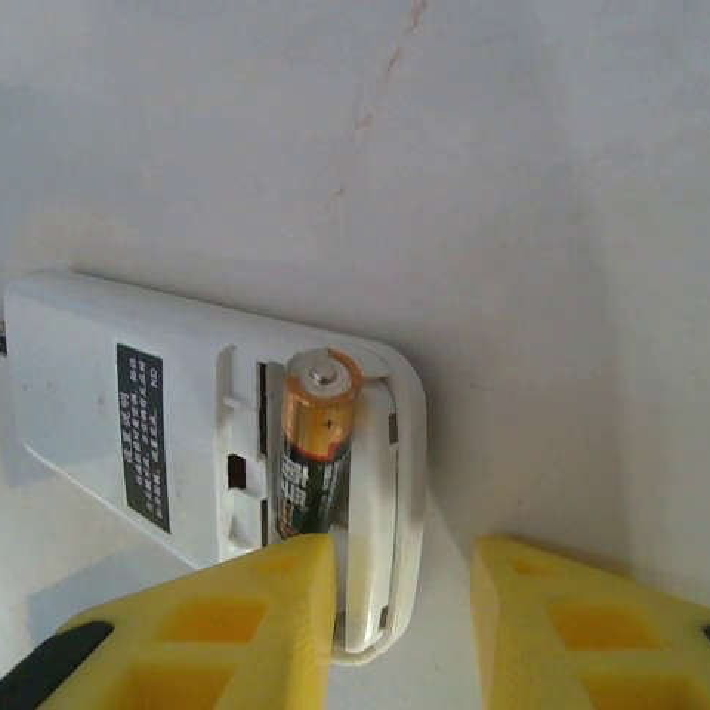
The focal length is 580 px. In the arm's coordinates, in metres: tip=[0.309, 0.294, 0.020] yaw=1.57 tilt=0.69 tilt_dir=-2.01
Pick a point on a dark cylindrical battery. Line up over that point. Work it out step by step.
Dark cylindrical battery: pixel (321, 380)
Where the gripper would land: (404, 562)
Error right in the image ≈ -0.004 m
Error up in the image ≈ 0.033 m
Image right, in the arm's axes = (cos(yaw), sin(yaw)) = (cos(1.57), sin(1.57)) = (0.001, 1.000)
Image up, in the arm's axes = (-sin(yaw), cos(yaw)) = (-1.000, 0.001)
Move = error right · image right + error up · image up = -0.004 · (0.001, 1.000) + 0.033 · (-1.000, 0.001) = (-0.033, -0.004) m
Target = tip + move = (0.309, 0.294) + (-0.033, -0.004) = (0.276, 0.290) m
Length of the move = √((-0.033)² + (-0.004)²) = 0.033 m
Lined up before moving (within 0.02 m)? 0.033 ≥ 0.02, so no
